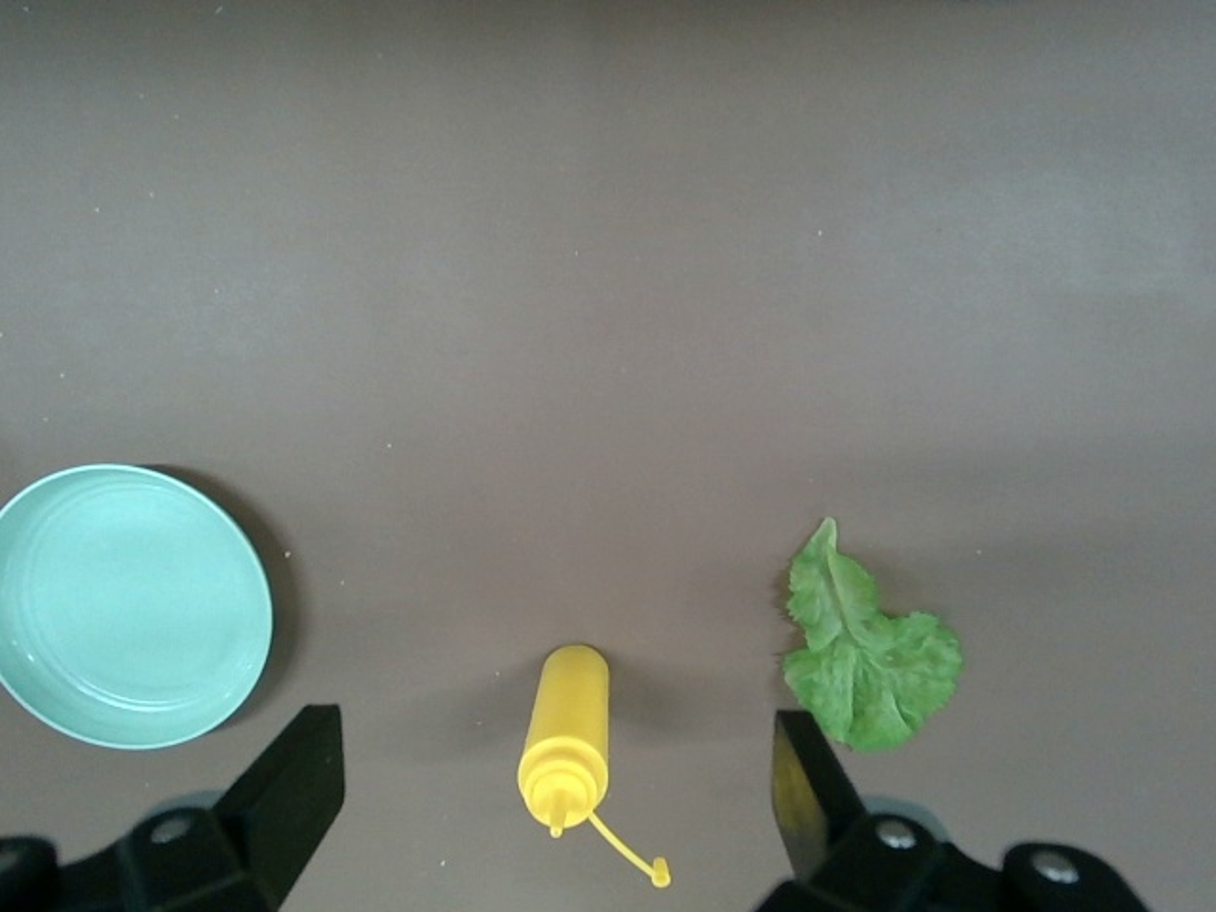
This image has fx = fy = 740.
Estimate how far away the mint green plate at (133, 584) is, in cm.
52.0
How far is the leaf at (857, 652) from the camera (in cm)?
53.4
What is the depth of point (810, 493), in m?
0.500
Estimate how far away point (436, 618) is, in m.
0.514
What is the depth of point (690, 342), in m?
0.485
